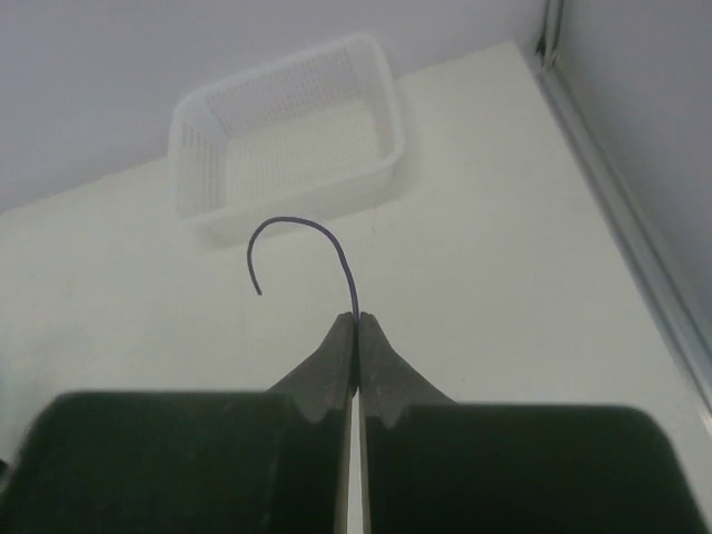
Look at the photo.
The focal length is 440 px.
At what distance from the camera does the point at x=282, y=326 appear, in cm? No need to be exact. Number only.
61

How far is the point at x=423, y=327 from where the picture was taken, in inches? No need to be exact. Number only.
22

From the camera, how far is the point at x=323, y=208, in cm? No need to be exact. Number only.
68

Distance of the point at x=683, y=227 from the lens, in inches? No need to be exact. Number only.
21

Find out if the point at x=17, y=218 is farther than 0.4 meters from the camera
yes

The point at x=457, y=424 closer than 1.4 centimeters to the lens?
no

